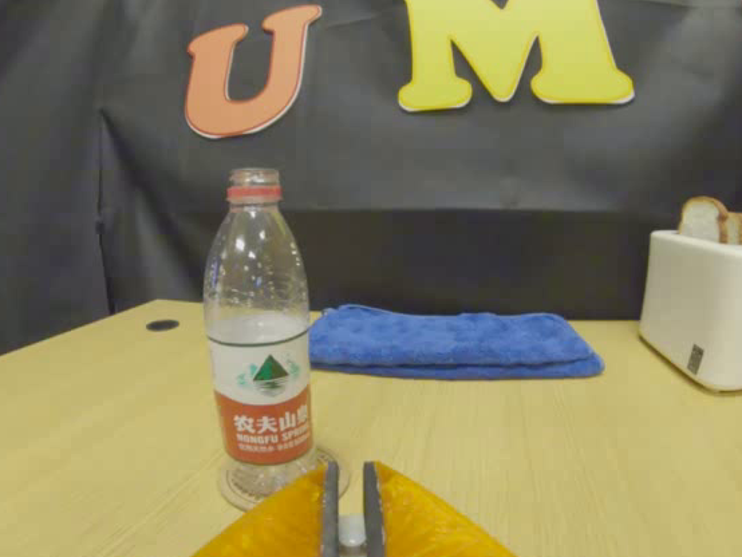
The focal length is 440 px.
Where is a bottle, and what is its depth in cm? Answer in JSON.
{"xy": [257, 281], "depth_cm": 22.1}
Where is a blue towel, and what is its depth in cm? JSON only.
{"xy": [364, 342], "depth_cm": 52.3}
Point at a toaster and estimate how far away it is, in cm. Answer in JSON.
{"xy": [721, 297], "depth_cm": 31.3}
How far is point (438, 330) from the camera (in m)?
0.545
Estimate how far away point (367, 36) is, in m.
0.630
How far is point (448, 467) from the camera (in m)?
0.290
